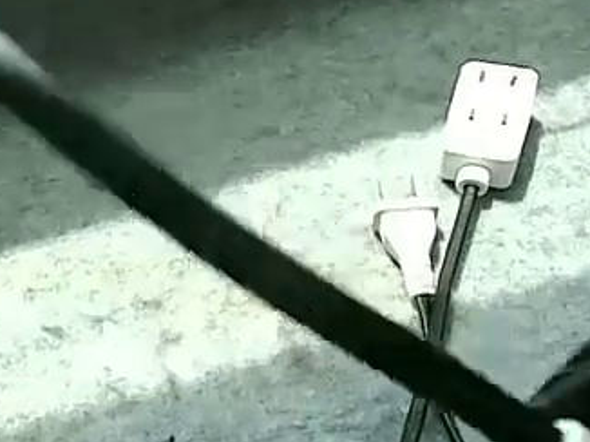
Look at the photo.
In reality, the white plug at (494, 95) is 3 cm wide.
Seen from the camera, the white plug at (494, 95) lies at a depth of 31 cm.
